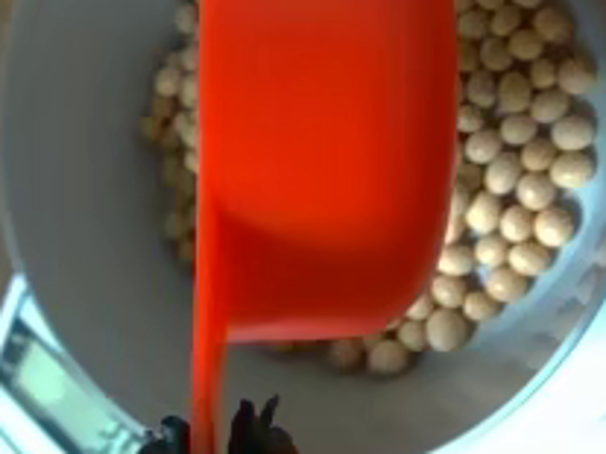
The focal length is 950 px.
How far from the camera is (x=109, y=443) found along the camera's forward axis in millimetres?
256

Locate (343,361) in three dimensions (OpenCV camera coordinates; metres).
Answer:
(0.007, 0.026, 0.192)

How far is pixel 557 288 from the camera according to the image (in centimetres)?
17.3

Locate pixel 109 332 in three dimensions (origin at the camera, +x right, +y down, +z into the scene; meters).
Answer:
(-0.038, 0.020, 0.184)

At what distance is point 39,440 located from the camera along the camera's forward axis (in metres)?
0.270

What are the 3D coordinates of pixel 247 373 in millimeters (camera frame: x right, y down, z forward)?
(-12, 29, 192)

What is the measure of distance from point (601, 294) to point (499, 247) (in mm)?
47

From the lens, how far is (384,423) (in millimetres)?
167

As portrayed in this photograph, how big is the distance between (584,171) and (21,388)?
172 mm

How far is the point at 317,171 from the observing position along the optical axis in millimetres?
98

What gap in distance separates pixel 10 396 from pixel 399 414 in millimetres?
146

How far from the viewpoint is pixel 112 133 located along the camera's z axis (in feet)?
0.663

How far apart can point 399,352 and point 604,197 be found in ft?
0.156

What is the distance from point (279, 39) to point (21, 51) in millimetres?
100

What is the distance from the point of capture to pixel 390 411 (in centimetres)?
17.3

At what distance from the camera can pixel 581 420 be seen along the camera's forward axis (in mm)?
186

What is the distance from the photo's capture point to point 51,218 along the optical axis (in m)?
0.188
